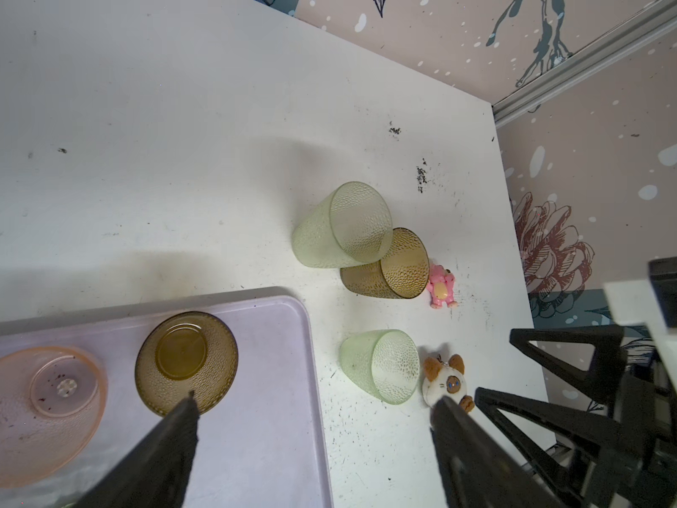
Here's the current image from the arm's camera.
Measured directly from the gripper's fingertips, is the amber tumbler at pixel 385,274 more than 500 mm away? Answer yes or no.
No
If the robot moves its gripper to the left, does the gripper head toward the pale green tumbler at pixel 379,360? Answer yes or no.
No
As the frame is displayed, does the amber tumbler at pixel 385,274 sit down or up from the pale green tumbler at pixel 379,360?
up
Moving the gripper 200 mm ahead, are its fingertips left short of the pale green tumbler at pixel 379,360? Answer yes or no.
No
